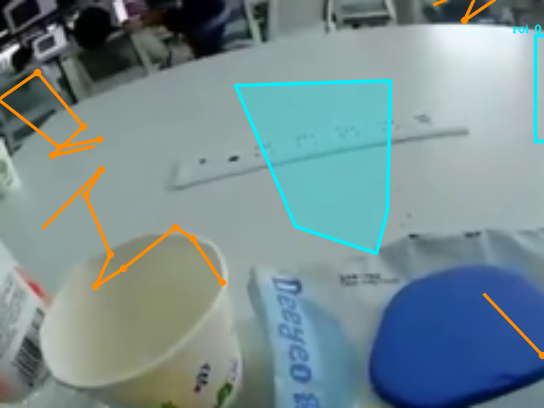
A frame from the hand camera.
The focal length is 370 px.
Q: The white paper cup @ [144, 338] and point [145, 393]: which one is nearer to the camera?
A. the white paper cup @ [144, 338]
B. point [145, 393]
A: B
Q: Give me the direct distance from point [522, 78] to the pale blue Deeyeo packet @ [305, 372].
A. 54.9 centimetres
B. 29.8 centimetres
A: A
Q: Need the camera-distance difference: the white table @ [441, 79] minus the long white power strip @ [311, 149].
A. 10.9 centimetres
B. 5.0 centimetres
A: A
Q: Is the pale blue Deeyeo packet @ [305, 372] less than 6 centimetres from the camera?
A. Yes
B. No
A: B
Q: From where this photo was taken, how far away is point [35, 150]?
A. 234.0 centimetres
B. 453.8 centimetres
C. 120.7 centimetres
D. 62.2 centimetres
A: D
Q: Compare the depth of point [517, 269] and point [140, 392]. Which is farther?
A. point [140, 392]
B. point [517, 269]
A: B
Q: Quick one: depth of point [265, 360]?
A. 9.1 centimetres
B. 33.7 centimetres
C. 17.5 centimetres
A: C
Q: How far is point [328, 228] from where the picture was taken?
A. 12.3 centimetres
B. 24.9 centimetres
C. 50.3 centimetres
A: B
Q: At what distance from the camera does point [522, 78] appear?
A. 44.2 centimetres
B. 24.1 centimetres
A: A
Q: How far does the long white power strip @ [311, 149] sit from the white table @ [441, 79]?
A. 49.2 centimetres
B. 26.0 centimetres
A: B
